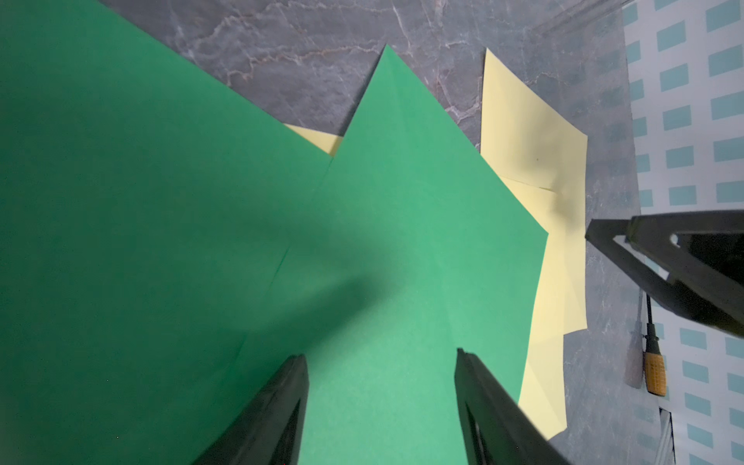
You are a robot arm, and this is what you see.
To be level with the green paper at (412, 202), the gripper must still advance 2.4 inches.
To be level with the yellow paper at (533, 147), the gripper must still advance 6.0 inches.
With the gripper as reference, the green paper at (412, 202) sits to the right.
